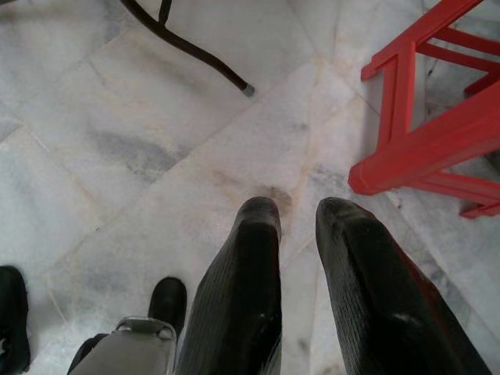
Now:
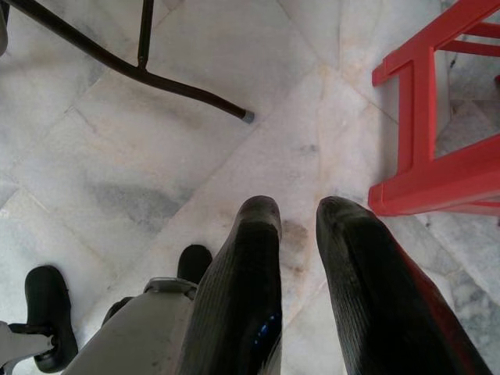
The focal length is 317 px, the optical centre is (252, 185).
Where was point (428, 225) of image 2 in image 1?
[399, 207]
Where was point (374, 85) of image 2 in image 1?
[362, 80]
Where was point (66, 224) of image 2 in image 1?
[64, 165]
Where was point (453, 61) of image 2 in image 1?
[430, 70]
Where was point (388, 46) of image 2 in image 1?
[377, 50]
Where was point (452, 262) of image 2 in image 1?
[418, 243]
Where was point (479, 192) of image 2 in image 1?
[445, 155]
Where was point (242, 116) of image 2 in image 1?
[243, 89]
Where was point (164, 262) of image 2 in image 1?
[155, 212]
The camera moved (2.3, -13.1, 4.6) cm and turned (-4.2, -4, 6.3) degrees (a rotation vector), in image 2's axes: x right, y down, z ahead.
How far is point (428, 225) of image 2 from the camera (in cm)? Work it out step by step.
Same point in image 1: (399, 207)
Lens distortion: small
Without the rotation = (399, 207) rotated by (4.2, 4, -6.3) degrees = (427, 166)
Shift in y = 166 - 225 = -59 px
Pixels from centre = 166 - 185 = -19 px
Depth = (focal length * move down - pixels from centre * move ahead) / shift = (317 * (-13.1) - (-19) * 4.6) / (-59) = (-4152.7 - (-87.4)) / (-59) = -4065.3 / (-59) = 68.9 cm
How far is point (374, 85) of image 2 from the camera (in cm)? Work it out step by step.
Same point in image 1: (362, 80)
Lens distortion: small
Without the rotation = (362, 80) rotated by (4.2, 4, -6.3) degrees = (377, 37)
Shift in y = 37 - 85 = -48 px
Pixels from centre = 37 - 185 = -148 px
Depth = (focal length * move down - pixels from centre * move ahead) / shift = (317 * (-13.1) - (-148) * 4.6) / (-48) = (-4152.7 - (-680.8)) / (-48) = -3471.9 / (-48) = 72.3 cm
